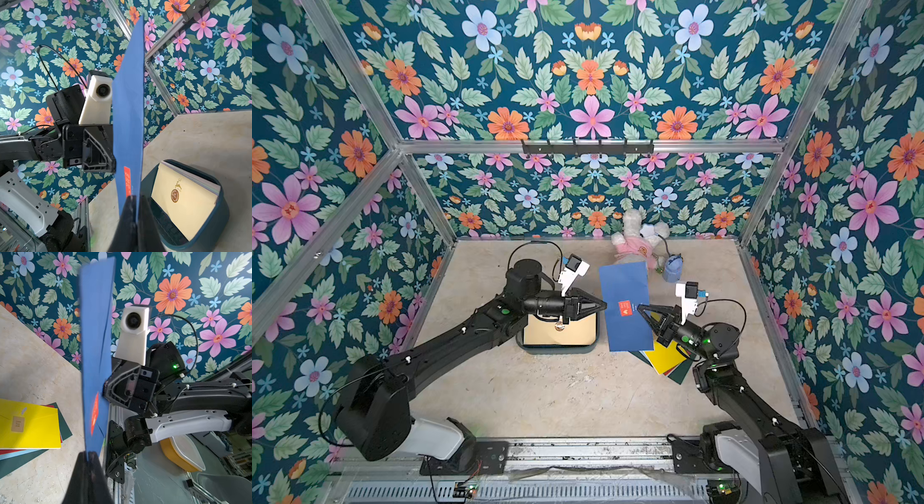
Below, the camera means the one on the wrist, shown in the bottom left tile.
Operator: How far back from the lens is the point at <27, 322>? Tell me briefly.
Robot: About 0.560 metres.
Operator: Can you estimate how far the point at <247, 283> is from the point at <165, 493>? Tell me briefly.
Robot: 0.730 metres
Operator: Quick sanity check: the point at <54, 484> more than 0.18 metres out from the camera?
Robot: yes
